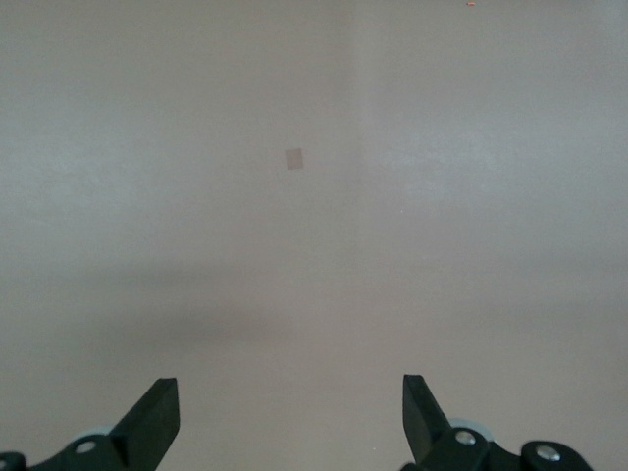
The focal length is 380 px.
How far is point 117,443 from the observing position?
11.3cm

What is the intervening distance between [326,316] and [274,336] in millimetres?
86

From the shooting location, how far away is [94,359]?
1.913 feet

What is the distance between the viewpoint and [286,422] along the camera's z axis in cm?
60.0

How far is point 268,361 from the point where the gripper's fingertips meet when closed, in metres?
0.448

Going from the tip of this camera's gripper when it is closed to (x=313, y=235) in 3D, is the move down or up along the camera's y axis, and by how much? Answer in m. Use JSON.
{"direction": "up", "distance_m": 0.069}

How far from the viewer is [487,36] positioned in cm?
54.9

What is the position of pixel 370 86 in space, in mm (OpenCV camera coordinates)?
(78, -223, 552)

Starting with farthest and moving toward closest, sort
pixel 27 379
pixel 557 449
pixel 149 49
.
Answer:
1. pixel 27 379
2. pixel 149 49
3. pixel 557 449

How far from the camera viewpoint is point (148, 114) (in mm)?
549

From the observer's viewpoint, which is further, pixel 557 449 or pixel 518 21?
pixel 518 21

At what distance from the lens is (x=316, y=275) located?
0.577 meters

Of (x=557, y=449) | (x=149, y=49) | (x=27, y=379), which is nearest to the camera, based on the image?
(x=557, y=449)

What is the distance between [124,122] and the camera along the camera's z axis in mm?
549

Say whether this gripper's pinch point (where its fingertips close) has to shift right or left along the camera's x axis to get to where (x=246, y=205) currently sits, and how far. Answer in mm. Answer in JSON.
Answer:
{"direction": "left", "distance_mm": 94}

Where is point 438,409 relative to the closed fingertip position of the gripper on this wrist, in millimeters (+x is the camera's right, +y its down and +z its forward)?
(49, -8, -43)

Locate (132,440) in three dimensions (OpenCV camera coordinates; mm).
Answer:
(-56, 61, 115)

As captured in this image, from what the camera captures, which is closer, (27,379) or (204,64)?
(204,64)

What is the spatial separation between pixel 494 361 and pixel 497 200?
9.95 inches

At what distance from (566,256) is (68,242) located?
0.758 metres

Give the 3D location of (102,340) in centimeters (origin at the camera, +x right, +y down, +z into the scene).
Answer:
(-33.0, 15.4, 58.0)

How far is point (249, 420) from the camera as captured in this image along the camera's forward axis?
59.8 centimetres

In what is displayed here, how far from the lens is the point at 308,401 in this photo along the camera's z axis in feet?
1.959

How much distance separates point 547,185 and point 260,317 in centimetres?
47.8

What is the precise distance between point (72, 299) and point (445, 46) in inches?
26.48

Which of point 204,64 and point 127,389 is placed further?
point 127,389

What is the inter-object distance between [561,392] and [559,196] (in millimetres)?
312
